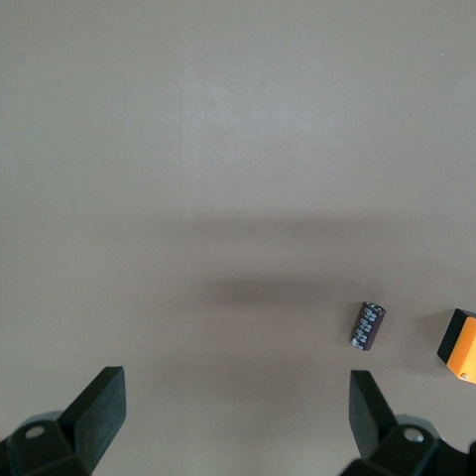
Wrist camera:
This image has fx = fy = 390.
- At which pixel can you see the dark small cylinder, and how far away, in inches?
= (369, 324), 20 inches
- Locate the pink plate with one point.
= not in the image
